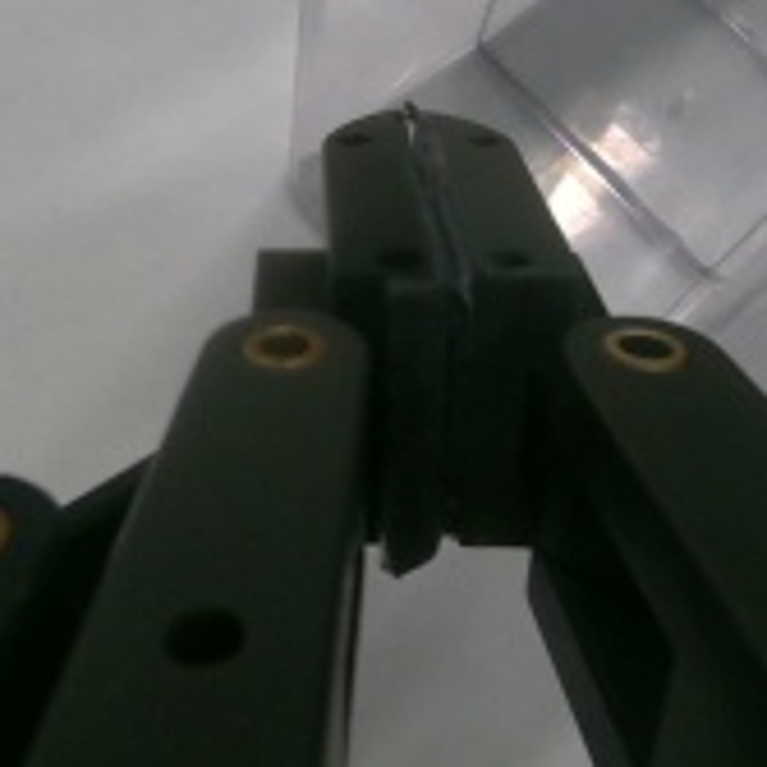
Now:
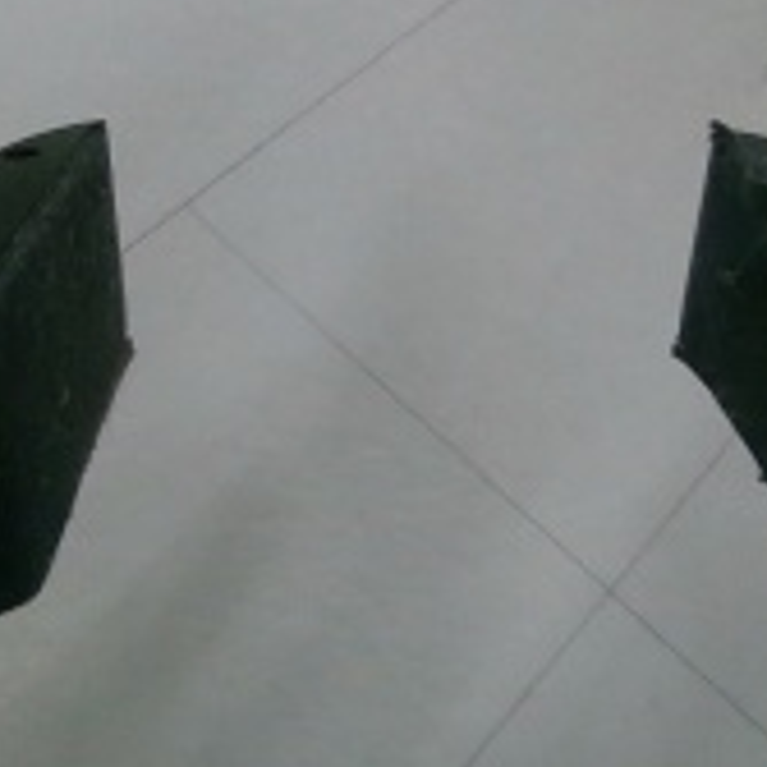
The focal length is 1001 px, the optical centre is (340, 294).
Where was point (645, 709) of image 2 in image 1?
out of view
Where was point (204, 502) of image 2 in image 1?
out of view
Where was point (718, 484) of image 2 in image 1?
out of view
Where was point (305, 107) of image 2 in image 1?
out of view
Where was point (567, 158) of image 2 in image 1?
out of view
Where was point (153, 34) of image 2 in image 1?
out of view
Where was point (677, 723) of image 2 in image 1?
out of view
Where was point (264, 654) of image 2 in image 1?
out of view
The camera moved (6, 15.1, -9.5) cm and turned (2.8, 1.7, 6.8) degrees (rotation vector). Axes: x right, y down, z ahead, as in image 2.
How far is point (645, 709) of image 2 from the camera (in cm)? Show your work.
Same point in image 1: out of view, so can't triangulate
Estimated depth ~ 13.8 cm
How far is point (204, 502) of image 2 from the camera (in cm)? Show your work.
Same point in image 1: out of view, so can't triangulate
Estimated depth ~ 14.8 cm
